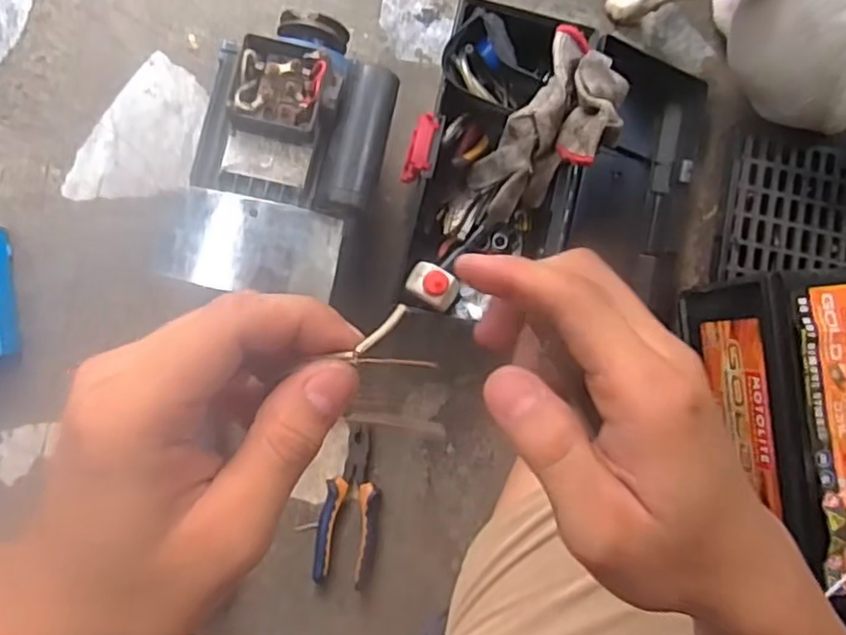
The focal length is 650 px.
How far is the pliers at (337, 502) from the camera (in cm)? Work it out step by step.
Edges: (352, 421), (323, 589)
Actual span across the line of sight ≈ 19.6 cm
Span in pixels = √((352 - 323)² + (589 - 421)²) = 170 px
Depth = focal length · actual span / span in pixels = 650 · 19.6 / 170 = 74.9 cm
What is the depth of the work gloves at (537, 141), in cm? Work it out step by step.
Edges: (600, 51), (488, 232)
Actual span across the line of sight ≈ 23.1 cm
Span in pixels = √((600 - 488)² + (232 - 51)²) = 213 px
Depth = focal length · actual span / span in pixels = 650 · 23.1 / 213 = 70.5 cm
